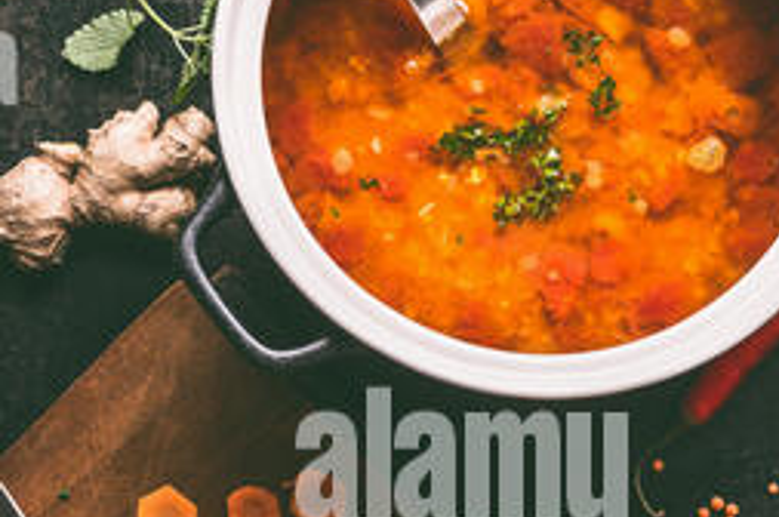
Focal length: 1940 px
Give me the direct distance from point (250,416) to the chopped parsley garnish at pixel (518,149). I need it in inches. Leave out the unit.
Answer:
6.8
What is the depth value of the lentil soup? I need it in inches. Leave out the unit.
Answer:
26.8
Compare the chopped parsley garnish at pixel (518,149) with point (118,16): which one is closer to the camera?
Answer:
chopped parsley garnish at pixel (518,149)
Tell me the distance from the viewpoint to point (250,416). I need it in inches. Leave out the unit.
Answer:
30.7
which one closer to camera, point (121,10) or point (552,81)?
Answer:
point (552,81)
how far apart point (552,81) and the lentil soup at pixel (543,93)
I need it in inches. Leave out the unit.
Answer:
0.2
